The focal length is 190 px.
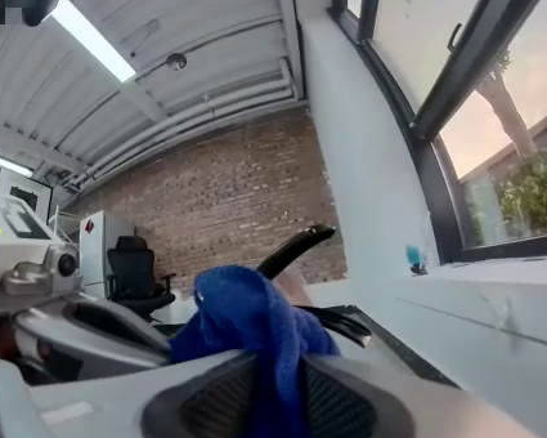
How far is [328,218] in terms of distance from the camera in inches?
78.96

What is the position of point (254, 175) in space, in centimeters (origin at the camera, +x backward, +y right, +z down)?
(-230.2, -22.6, -50.9)

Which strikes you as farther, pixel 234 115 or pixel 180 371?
pixel 234 115

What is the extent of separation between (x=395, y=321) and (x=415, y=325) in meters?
0.196

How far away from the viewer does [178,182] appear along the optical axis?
2.519 m

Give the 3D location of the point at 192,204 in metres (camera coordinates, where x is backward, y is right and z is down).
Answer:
(-2.383, -1.016, -0.206)

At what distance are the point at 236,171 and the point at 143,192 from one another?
149.0 centimetres

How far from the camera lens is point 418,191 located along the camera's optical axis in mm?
814

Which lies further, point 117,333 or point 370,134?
point 370,134

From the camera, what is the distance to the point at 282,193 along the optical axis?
2.175 metres

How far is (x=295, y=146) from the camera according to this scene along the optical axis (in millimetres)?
2301

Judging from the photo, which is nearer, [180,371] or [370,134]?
[180,371]

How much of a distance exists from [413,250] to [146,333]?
0.781 meters

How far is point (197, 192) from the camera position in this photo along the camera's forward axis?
240.7 cm

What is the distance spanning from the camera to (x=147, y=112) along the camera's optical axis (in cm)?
221.7

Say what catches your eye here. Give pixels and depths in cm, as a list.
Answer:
- cloth [260,352]: 8.6 cm

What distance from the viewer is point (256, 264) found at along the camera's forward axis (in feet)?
6.653

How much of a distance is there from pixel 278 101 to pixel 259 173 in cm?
97.3
